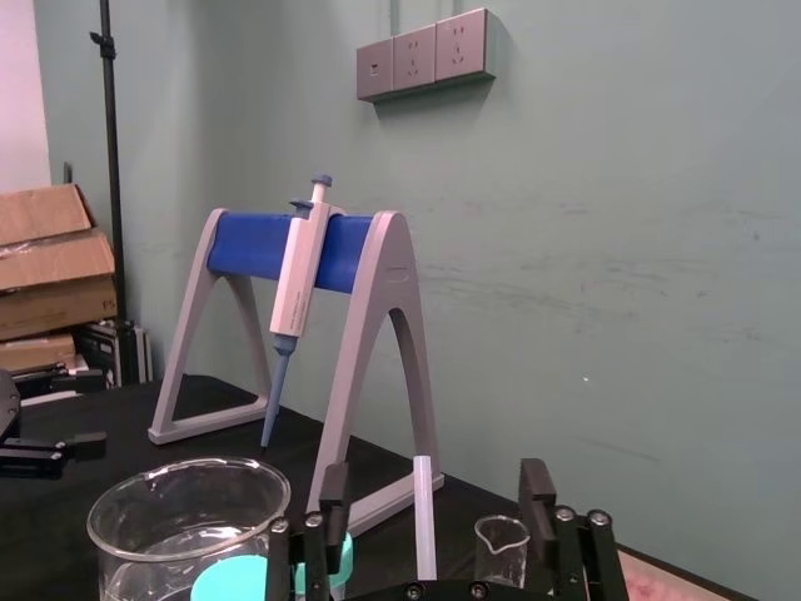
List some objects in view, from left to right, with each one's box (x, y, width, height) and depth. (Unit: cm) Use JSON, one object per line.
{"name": "cardboard box", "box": [0, 333, 75, 39], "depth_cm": 151.9}
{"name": "cardboard box", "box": [0, 184, 116, 157], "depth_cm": 154.9}
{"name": "small glass beaker", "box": [86, 458, 204, 143], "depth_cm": 26.1}
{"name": "pipette stand", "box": [149, 209, 295, 327], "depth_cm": 39.5}
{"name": "pipette", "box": [260, 175, 84, 277], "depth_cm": 42.6}
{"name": "power outlet", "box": [357, 39, 36, 61], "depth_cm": 83.3}
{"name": "power outlet", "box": [393, 25, 44, 66], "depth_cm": 77.6}
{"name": "power outlet", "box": [436, 9, 58, 72], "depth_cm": 71.1}
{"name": "small glass beaker", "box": [474, 515, 55, 73], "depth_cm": 36.1}

